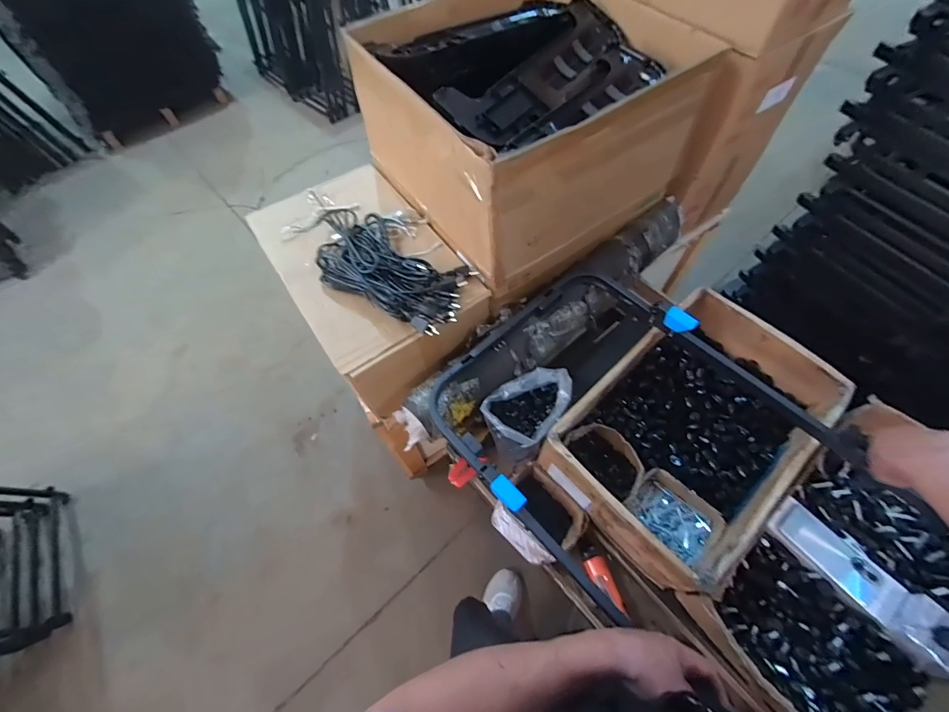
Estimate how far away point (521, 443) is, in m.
0.810
